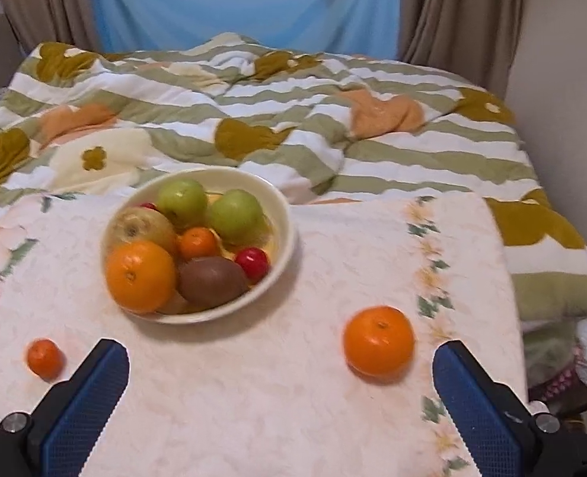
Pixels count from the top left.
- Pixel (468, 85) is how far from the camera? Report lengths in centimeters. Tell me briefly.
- Pixel (468, 85) sits 104.1 centimeters from the camera.
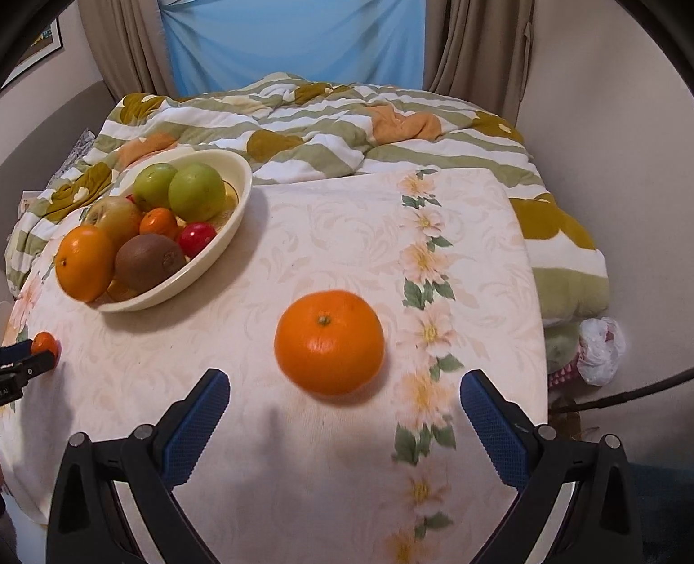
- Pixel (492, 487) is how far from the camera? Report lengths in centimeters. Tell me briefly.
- Pixel (492, 487) sits 11.1 centimeters from the camera.
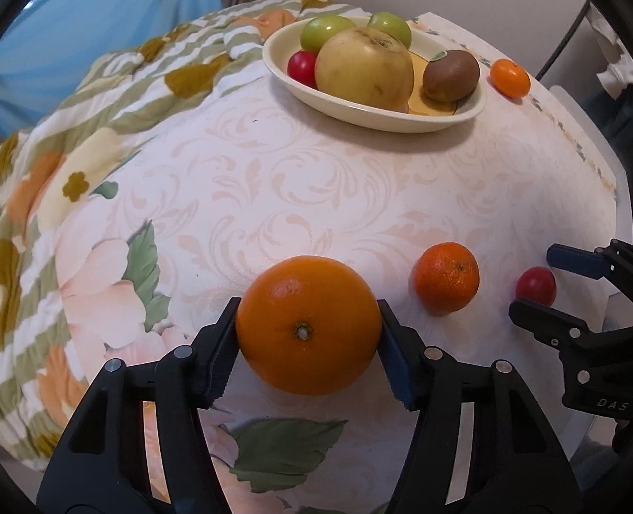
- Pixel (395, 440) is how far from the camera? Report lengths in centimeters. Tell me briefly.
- Pixel (395, 440) sits 10.7 centimeters from the camera.
